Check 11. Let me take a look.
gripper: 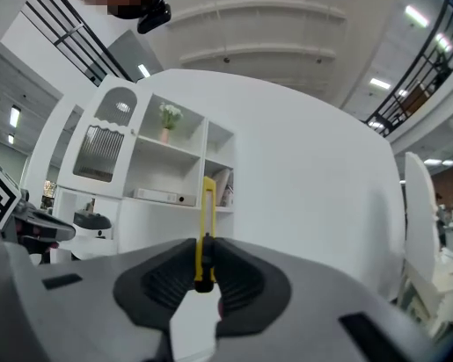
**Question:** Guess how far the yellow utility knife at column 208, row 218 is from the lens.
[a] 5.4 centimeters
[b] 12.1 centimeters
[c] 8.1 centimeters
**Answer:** [b] 12.1 centimeters

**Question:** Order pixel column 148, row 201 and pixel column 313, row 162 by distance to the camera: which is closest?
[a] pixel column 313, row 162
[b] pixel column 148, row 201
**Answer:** [b] pixel column 148, row 201

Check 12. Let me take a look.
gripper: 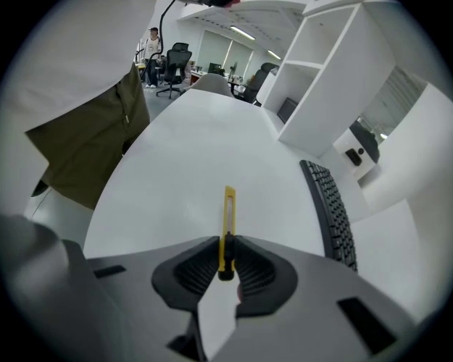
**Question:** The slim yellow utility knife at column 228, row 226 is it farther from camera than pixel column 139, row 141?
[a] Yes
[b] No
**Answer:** [b] No

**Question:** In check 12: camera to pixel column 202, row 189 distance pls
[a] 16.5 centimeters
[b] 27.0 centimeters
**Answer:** [a] 16.5 centimeters

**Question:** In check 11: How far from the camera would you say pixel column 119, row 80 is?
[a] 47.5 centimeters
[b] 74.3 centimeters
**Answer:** [a] 47.5 centimeters

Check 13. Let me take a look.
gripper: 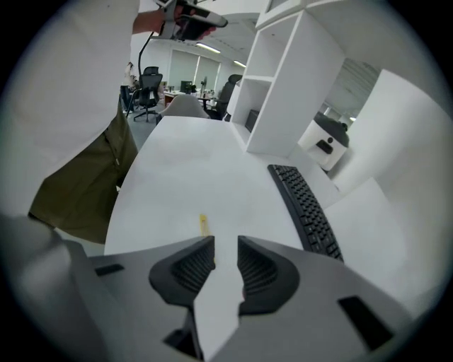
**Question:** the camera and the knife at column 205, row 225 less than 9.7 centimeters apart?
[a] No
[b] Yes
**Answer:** [a] No

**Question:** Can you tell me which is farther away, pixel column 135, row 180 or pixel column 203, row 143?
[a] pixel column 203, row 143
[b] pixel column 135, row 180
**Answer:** [a] pixel column 203, row 143

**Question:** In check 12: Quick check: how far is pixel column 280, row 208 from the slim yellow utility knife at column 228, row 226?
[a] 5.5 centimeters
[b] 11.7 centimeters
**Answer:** [b] 11.7 centimeters

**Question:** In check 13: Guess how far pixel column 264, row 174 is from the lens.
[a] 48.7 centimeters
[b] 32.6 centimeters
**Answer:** [b] 32.6 centimeters

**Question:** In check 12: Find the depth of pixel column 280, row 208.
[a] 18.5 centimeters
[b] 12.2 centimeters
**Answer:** [a] 18.5 centimeters

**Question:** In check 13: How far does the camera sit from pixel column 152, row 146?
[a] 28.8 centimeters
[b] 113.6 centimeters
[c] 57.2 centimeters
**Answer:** [a] 28.8 centimeters

